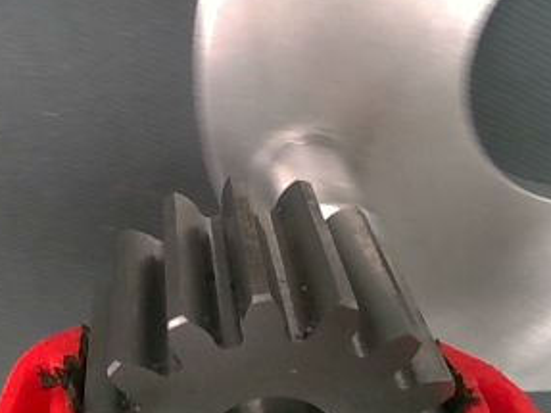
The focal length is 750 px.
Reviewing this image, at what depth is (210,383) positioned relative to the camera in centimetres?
7.7

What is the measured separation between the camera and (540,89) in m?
0.132

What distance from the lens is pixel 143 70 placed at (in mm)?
121

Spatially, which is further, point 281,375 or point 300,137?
point 300,137

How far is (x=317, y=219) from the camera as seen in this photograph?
0.282ft

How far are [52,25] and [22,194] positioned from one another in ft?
0.103

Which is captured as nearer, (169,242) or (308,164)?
(169,242)

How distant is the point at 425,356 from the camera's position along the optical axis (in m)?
0.083

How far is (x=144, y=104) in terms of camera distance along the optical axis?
124 millimetres

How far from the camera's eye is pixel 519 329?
0.482 feet

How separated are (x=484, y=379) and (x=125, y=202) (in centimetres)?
7.1

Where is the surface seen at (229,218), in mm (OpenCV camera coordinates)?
(-6, 1, 87)

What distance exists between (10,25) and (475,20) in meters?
0.074

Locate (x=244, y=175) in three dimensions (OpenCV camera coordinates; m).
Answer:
(-0.005, -0.005, 0.124)

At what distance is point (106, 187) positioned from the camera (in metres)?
0.130

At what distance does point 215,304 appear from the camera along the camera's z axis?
0.080 meters

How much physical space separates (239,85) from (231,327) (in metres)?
0.052

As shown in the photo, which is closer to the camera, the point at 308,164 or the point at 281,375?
the point at 281,375

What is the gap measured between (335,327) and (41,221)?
0.075 m

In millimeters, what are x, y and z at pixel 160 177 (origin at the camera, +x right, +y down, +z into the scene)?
(-21, -5, 131)
